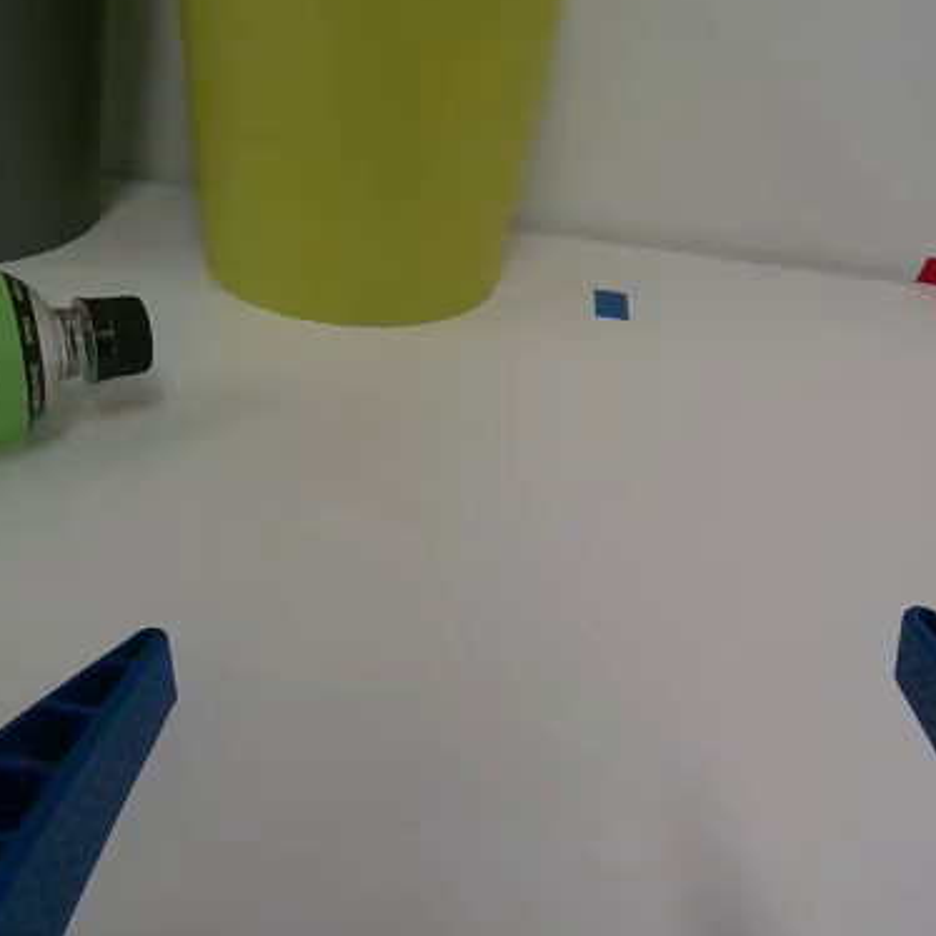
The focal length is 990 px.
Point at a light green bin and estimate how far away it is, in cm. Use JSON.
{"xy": [371, 48], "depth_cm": 40.9}
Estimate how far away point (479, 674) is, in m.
0.29
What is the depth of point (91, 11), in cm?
48.2
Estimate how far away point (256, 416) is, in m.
0.40
